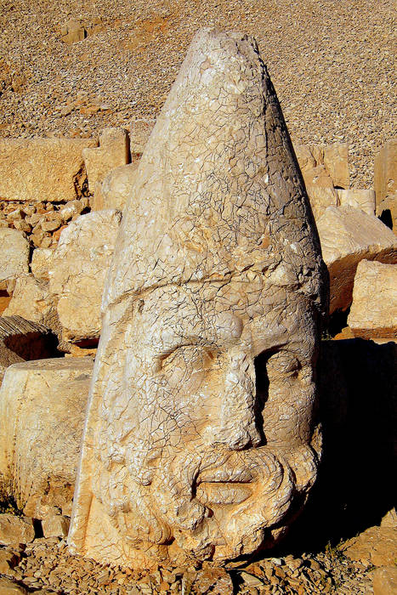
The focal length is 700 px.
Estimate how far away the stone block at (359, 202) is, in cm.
662.3
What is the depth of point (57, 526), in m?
2.861
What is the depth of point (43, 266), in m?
6.301
